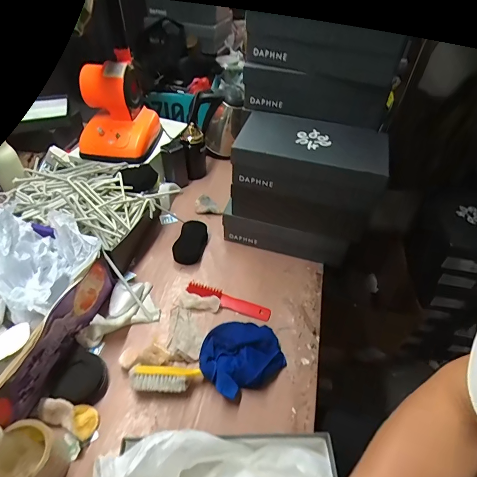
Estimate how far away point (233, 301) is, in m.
0.718
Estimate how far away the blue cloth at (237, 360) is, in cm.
63.9
